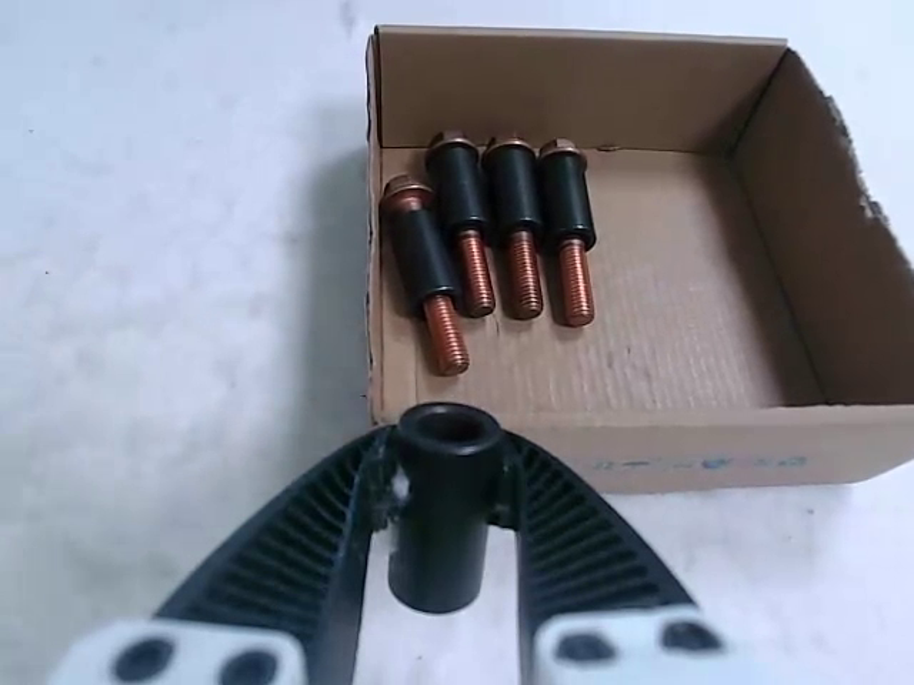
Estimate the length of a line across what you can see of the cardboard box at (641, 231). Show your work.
True size ≈ 15.4 cm
Edges: (641, 34), (641, 491)
Apparent size = 491 - 34 = 457 px
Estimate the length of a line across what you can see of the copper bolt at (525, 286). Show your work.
True size ≈ 3.2 cm
Edges: (518, 230), (530, 318)
Apparent size = sqrt((530 - 518)^2 + (318 - 230)^2) = 89 px
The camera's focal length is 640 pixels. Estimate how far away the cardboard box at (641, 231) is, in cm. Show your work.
Distance from the camera = focal length * true size / apparent size = 640 * 15.4 / 457 = 21.6 cm
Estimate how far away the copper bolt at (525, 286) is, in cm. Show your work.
Distance from the camera = focal length * true size / apparent size = 640 * 3.2 / 89 = 23.0 cm
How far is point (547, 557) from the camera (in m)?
0.094
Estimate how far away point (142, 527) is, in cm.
17.7
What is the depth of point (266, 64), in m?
0.276
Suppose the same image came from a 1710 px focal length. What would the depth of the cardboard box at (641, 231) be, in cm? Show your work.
Distance from the camera = focal length * true size / apparent size = 1710 * 15.4 / 457 = 57.6 cm
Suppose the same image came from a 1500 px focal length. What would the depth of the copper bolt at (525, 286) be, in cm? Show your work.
Distance from the camera = focal length * true size / apparent size = 1500 * 3.2 / 89 = 53.9 cm
